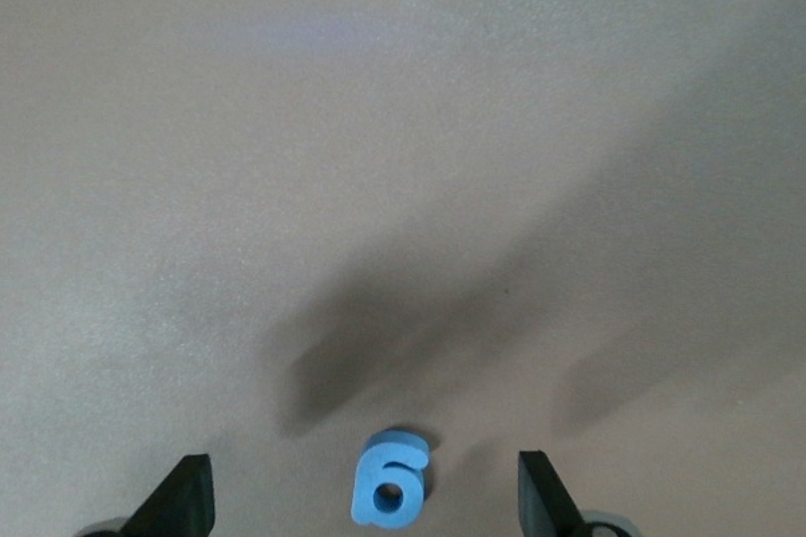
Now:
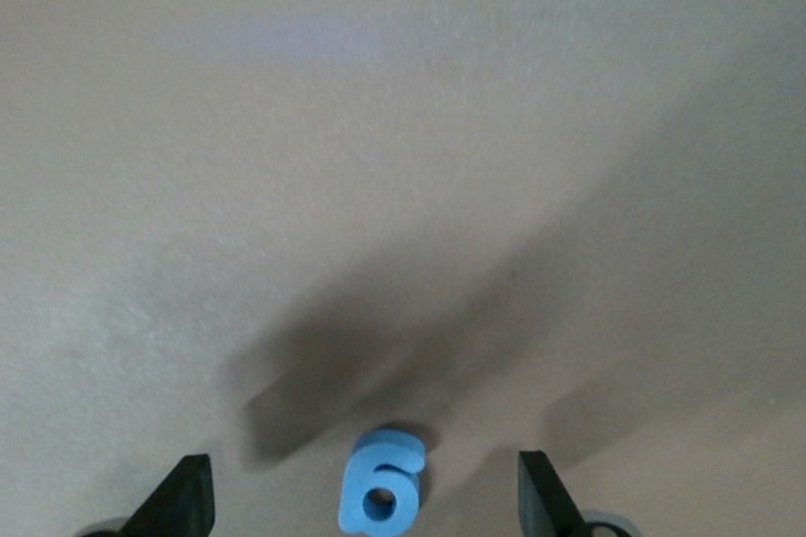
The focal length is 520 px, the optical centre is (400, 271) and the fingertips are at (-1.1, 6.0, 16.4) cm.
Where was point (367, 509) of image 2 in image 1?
[377, 502]
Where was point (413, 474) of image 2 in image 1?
[418, 470]
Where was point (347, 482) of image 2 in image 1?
[359, 478]
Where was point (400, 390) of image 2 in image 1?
[409, 387]
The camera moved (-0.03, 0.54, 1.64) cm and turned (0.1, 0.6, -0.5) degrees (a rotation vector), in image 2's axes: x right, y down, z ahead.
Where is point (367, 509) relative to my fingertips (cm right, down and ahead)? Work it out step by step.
Match in image 1: (377, 502)
Lens distortion: small
Corrected for the turn = (377, 502) rotated by (-0.1, -0.6, 0.5) degrees = (369, 503)
Disparity in y = 503 - 509 = -6 px, too small to triangulate
Estimated depth ≈ 15.7 cm
Right of the camera = (x - centre x) · depth / focal length = (367 - 400) · 15.7 / 520 = -1.0 cm
Down from the camera = (y - centre y) · depth / focal length = (509 - 271) · 15.7 / 520 = 7.2 cm
From the fingertips = (right, down, depth) - fingertips = (-1.0, 7.2, 15.7) - (-1.1, 6.0, 16.4) = (0.1, 1.2, -0.7) cm
Between the fingers? maybe
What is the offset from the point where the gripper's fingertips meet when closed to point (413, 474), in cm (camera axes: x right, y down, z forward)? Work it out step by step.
Match in image 1: (418, 470)
Lens distortion: small
Corrected for the turn = (418, 470) rotated by (-0.1, -0.6, 0.5) degrees = (411, 471)
Disparity in y = 471 - 474 = -3 px, too small to triangulate
Estimated depth ≈ 15.6 cm
Right of the camera = (x - centre x) · depth / focal length = (413 - 400) · 15.6 / 520 = 0.4 cm
Down from the camera = (y - centre y) · depth / focal length = (474 - 271) · 15.6 / 520 = 6.1 cm
From the fingertips = (right, down, depth) - fingertips = (0.4, 6.1, 15.6) - (-1.1, 6.0, 16.4) = (1.5, 0.1, -0.8) cm
Between the fingers? yes
